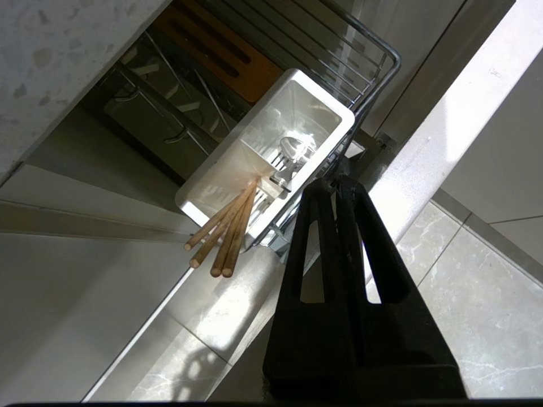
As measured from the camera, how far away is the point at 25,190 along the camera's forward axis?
178 millimetres

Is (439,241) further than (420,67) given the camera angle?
Yes

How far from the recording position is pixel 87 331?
32.2cm

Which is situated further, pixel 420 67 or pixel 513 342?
pixel 513 342

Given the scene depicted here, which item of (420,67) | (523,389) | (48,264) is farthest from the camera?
(523,389)

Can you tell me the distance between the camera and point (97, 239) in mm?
237

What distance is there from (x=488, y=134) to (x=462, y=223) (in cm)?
39.4

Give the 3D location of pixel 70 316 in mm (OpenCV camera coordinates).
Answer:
(-144, 82, 275)

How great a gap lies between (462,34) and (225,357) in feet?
2.63

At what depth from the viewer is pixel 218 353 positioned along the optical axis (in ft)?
2.87

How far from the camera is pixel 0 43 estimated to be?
0.09 meters

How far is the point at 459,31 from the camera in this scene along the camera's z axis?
15.02 inches

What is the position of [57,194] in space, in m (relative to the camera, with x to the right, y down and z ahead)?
(-0.111, -0.005, 0.200)

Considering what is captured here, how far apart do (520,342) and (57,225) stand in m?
0.94

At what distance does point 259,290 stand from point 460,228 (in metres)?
0.50

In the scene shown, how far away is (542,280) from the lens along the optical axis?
80.1cm

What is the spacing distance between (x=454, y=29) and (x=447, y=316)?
0.65 m

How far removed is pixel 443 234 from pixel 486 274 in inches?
5.28

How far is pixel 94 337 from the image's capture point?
346 mm

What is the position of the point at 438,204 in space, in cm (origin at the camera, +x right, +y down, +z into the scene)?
(39.5, 0.2, 84.3)

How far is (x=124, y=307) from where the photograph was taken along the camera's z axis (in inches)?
14.66

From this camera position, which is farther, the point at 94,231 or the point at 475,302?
the point at 475,302

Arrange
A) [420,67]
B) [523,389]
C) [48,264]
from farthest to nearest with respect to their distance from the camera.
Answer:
[523,389]
[420,67]
[48,264]
